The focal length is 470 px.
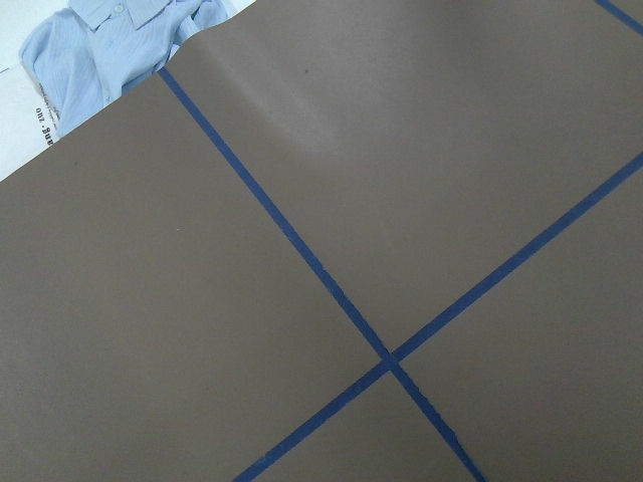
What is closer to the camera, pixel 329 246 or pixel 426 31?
pixel 329 246

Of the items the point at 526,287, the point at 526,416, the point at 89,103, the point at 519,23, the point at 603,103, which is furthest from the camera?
the point at 89,103

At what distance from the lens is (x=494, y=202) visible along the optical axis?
0.43 meters

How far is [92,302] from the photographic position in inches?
17.94

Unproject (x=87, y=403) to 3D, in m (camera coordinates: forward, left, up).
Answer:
(0.429, 0.215, -0.147)

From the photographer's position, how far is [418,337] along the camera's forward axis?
0.41m

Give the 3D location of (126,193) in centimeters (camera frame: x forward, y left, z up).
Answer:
(48.5, 20.3, 5.2)

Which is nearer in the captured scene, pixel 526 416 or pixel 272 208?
pixel 526 416

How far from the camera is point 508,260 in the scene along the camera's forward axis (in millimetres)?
417

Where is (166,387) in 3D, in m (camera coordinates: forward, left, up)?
(0.424, 0.141, -0.130)

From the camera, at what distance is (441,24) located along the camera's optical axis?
494 mm

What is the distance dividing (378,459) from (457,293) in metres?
0.15

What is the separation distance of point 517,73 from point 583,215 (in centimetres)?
15.7

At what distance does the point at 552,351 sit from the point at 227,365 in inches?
11.04

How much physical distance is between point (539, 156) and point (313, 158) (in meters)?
0.21

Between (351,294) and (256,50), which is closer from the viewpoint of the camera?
(351,294)

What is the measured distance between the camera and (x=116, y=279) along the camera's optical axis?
0.46 m

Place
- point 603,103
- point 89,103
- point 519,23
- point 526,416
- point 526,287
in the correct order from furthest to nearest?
point 89,103, point 519,23, point 603,103, point 526,287, point 526,416

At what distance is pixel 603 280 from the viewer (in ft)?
1.32

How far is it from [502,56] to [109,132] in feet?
1.39

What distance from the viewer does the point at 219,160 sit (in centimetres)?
48.2

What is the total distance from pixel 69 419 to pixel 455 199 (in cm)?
41.0

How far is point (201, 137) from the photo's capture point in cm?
49.3
